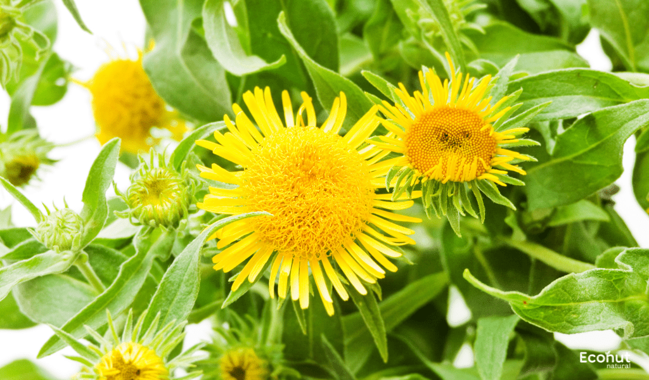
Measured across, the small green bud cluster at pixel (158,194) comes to 1.3 cm.
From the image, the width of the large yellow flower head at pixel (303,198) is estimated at 3.8 cm.
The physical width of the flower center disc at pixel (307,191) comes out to 2.1 cm.
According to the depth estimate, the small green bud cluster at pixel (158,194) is 13.4 cm from the camera.
